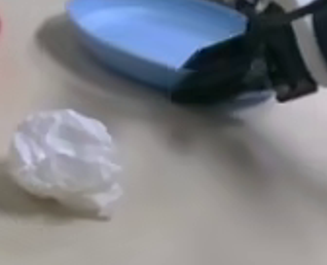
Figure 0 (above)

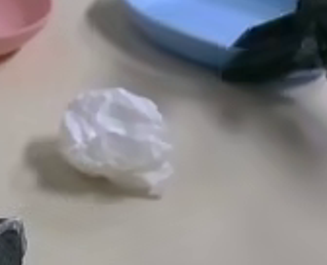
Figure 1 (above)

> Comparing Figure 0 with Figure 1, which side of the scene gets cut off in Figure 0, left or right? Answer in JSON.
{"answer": "left"}
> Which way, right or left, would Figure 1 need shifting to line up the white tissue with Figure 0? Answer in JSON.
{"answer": "left"}
